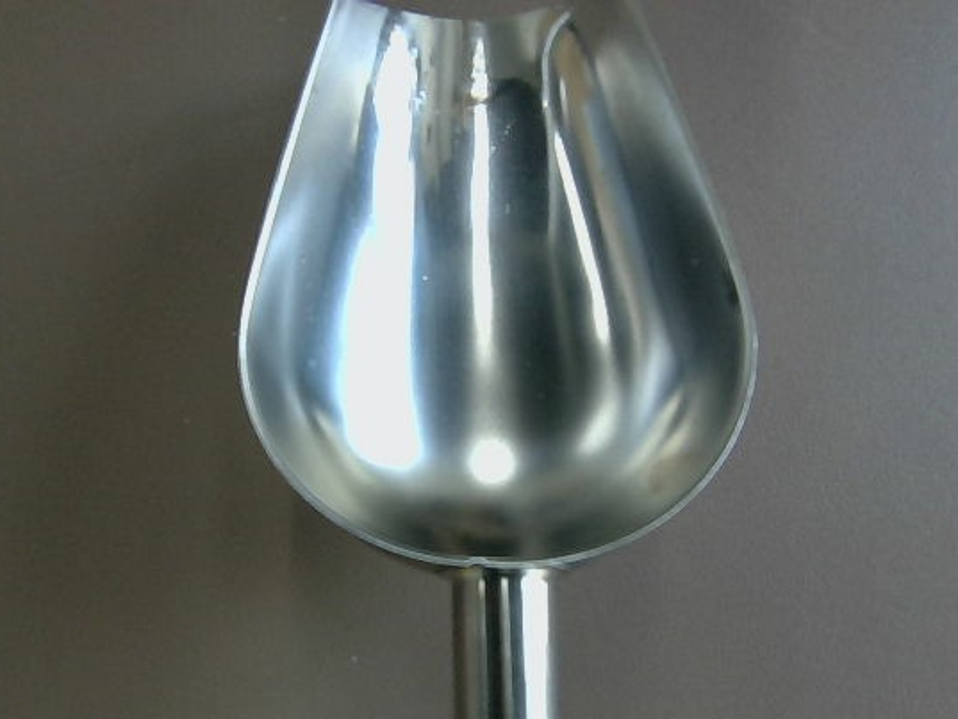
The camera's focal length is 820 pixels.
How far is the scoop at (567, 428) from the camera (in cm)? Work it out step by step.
Physical size: about 8.9 cm
Opposite edges: (256, 428), (737, 428)
Size in pixels = 737 - 256 = 481 px
Depth = focal length * physical size / size in pixels = 820 * 8.9 / 481 = 15.2 cm
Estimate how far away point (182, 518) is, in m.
0.22
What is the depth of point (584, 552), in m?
0.14
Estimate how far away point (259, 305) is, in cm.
15.6
